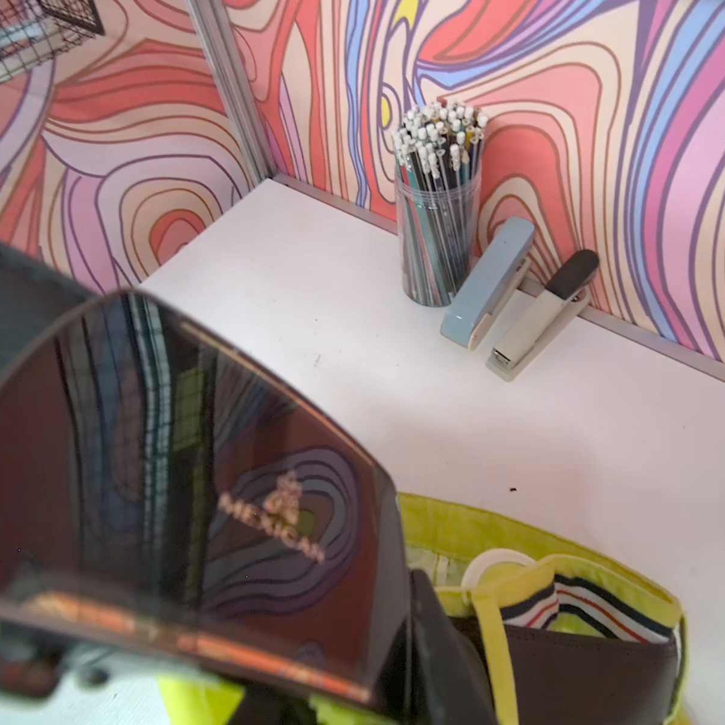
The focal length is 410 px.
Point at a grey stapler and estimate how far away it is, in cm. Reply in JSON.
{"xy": [541, 319], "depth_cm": 42.2}
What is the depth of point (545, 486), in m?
0.38
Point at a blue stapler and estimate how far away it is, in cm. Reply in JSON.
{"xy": [491, 283], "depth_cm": 43.7}
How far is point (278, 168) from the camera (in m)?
0.71
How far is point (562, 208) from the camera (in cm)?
43.8
